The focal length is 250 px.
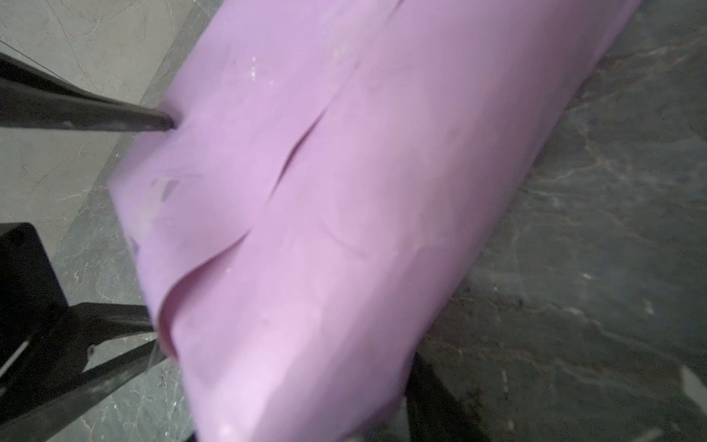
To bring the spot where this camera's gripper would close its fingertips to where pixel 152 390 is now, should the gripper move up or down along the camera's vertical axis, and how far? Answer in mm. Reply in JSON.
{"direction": "down", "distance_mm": 57}

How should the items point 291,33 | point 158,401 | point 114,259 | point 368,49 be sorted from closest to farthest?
point 368,49 < point 291,33 < point 158,401 < point 114,259

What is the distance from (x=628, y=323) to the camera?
0.244 ft

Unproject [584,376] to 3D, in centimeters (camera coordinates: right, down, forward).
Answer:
(7.5, 4.4, 7.5)

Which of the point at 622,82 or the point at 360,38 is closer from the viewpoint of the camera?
the point at 360,38

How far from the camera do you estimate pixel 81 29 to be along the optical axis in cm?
40.0

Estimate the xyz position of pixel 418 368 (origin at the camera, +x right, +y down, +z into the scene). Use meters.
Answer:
(0.027, 0.046, 0.082)

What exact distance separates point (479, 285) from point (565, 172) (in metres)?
0.052

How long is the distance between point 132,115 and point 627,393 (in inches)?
7.36

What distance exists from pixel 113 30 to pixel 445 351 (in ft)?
2.128

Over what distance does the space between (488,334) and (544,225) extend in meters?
0.043

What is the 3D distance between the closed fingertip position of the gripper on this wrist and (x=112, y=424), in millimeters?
201

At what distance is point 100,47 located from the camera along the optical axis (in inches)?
16.53

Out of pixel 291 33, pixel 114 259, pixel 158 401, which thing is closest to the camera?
pixel 291 33

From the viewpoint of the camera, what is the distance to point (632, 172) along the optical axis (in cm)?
8.5

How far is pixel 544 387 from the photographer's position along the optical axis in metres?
0.078

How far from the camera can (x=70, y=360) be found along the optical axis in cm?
12.0

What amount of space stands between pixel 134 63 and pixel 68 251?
1.091 ft

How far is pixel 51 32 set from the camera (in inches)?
14.86

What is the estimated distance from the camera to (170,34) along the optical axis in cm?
48.8

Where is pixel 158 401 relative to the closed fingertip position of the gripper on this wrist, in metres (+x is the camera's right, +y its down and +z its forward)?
(-0.116, 0.060, 0.068)

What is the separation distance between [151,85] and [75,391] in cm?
45.9

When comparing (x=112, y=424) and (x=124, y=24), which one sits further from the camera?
(x=124, y=24)

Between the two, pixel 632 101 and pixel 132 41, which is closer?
pixel 632 101

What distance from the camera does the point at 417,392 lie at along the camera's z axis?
7.8 centimetres

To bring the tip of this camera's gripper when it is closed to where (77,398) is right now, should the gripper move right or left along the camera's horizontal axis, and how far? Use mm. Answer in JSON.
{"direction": "left", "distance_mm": 110}

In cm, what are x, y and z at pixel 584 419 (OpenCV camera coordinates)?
(7.2, 5.4, 7.2)
